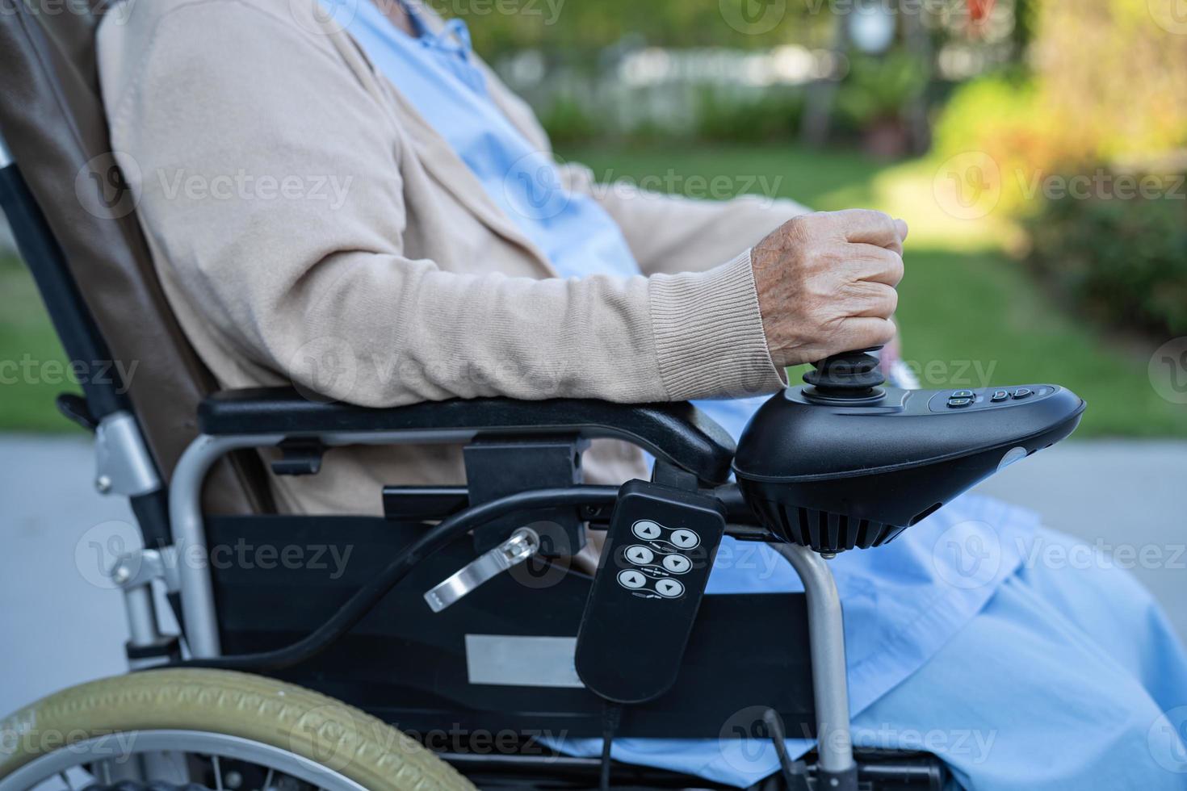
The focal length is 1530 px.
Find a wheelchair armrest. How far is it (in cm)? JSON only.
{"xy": [479, 416], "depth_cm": 99.4}
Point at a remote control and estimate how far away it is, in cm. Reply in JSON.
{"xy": [647, 589], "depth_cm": 95.8}
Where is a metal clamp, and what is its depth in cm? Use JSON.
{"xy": [484, 568], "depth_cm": 96.7}
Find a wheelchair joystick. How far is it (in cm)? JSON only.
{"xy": [883, 451], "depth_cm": 90.5}
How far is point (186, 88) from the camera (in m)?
1.023
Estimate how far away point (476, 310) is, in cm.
98.7
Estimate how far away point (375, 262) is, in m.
1.006
